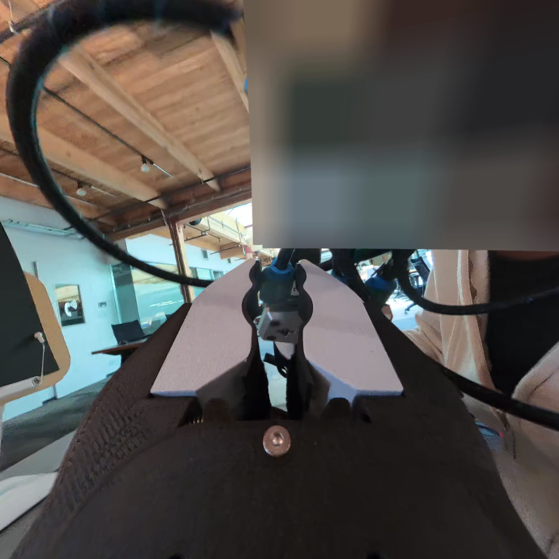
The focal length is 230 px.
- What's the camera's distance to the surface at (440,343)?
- 30.8 cm from the camera.
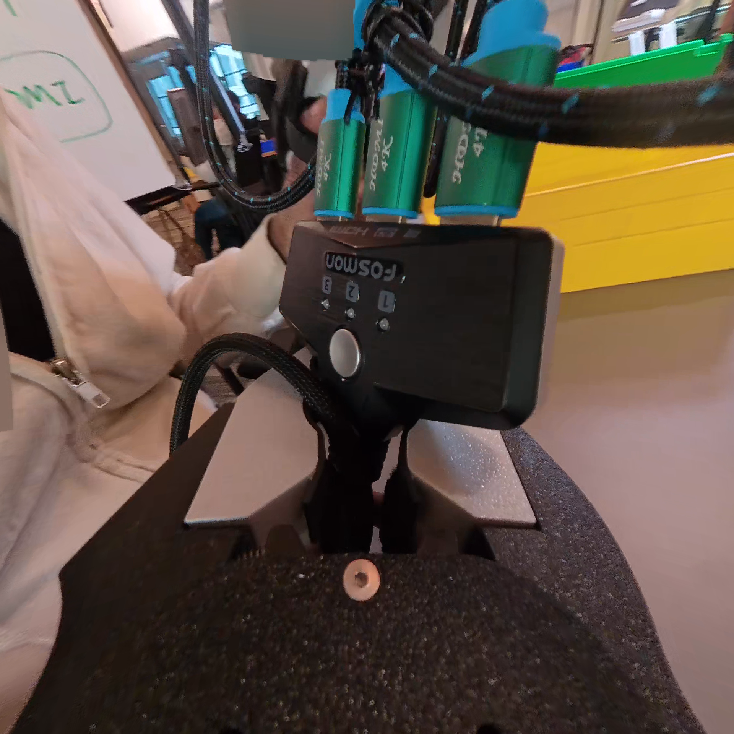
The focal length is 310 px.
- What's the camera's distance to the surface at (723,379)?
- 20.1 cm from the camera.
